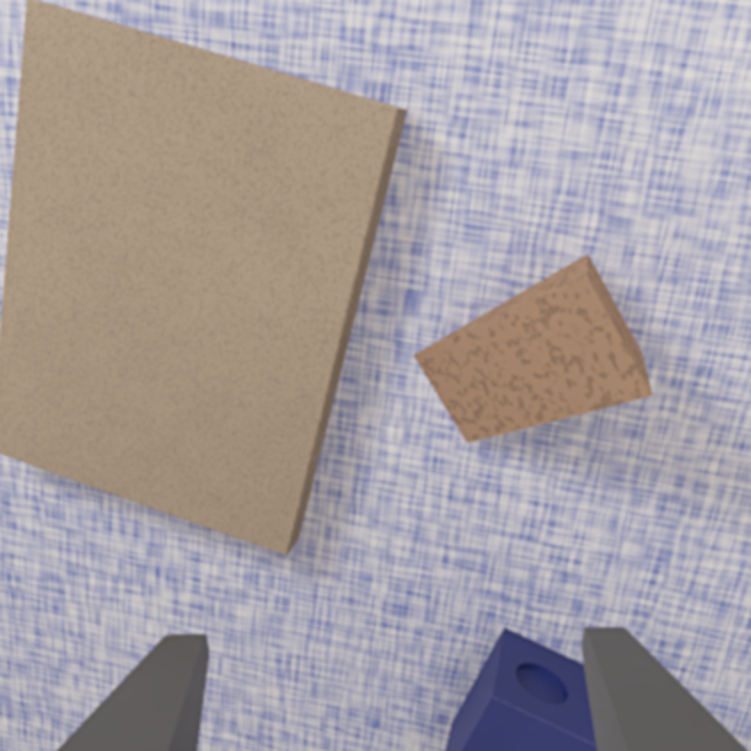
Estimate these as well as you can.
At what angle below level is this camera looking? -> 70 degrees
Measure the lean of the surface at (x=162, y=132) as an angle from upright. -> 90 degrees
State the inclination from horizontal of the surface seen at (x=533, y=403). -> 37 degrees
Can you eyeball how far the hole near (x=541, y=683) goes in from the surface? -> 0.4 centimetres
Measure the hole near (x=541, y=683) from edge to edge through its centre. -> 2.9 centimetres
